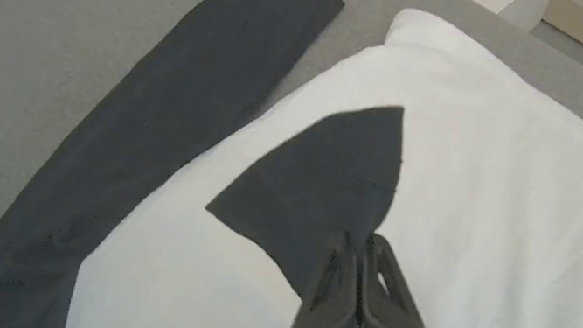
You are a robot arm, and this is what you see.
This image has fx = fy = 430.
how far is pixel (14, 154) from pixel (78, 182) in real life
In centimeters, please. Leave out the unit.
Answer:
6.7
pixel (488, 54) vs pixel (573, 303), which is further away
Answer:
pixel (488, 54)
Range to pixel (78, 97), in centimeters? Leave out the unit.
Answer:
35.2
